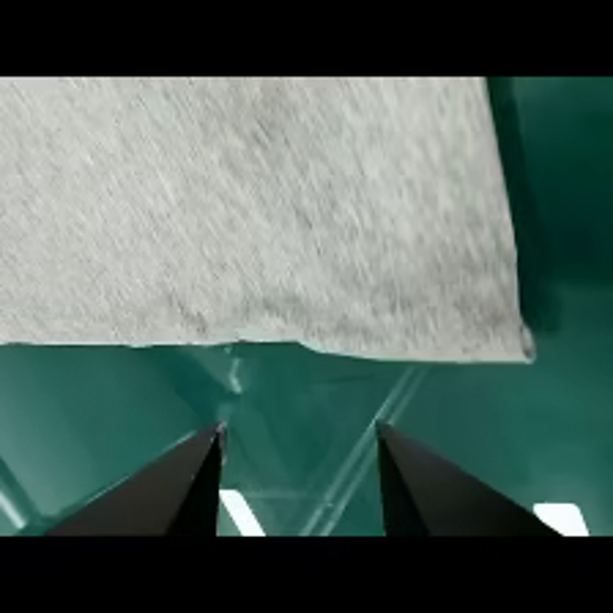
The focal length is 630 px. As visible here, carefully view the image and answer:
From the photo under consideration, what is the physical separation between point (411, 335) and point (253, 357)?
0.07m

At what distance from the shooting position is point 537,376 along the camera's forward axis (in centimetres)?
19.8

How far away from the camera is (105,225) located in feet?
0.84

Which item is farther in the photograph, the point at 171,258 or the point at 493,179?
the point at 171,258

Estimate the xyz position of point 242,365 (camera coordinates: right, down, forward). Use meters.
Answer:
(-0.010, 0.010, 0.261)

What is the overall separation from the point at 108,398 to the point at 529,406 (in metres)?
0.20

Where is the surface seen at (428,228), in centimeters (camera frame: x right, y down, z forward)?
(4.9, -3.4, 18.8)

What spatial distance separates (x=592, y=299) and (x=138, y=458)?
23.8 cm

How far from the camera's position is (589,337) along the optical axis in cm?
18.4

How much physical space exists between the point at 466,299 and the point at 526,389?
37 mm

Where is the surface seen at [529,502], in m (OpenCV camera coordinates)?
(0.094, 0.058, 0.225)

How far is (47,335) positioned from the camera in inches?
12.40

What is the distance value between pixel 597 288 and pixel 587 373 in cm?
2.9

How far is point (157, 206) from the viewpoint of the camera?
0.24 m

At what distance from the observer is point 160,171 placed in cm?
22.8

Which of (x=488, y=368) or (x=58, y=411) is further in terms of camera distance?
(x=58, y=411)

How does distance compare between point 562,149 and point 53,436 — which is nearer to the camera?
point 562,149

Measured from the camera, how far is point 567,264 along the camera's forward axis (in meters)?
0.18

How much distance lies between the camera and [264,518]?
1.014 feet

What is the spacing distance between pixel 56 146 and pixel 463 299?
16.5 cm

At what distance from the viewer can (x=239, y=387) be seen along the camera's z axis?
0.27 metres

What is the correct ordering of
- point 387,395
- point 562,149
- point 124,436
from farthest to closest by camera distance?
point 124,436 > point 387,395 > point 562,149

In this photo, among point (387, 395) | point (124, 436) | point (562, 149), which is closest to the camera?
point (562, 149)
